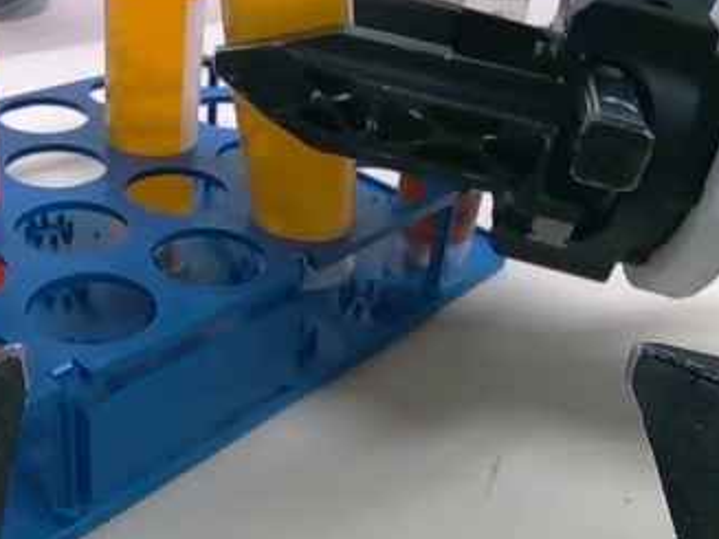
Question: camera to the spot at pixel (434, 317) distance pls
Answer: In camera coordinates, the spot at pixel (434, 317) has a depth of 28.4 cm.

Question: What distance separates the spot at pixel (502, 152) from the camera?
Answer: In this image, the depth of the spot at pixel (502, 152) is roughly 18.9 cm.

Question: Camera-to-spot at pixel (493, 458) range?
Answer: The image puts the spot at pixel (493, 458) at a depth of 22.7 cm.

